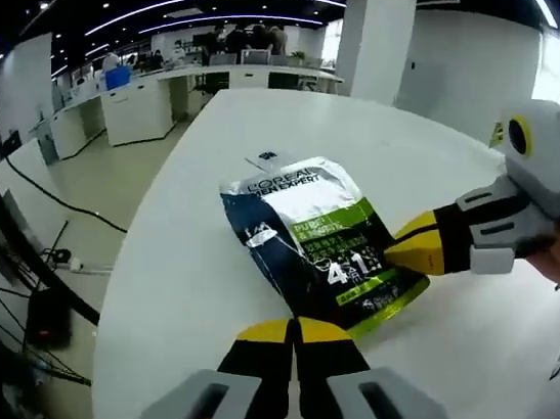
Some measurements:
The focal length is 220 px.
Between the white table near (188, 297) and point (235, 68), the greater distance from the camera belongs to point (235, 68).
Depth-wise, point (141, 71) exceeds the small white card near (265, 156) by 102.9 inches.
The image puts point (148, 296) at a depth of 5.6 inches.
The distance between the lens and point (308, 215) is 6.7 inches.
Along the camera's viewing axis, point (430, 122) is 35.2 inches out.
In camera coordinates, point (309, 313) has a depth of 5.1 inches.
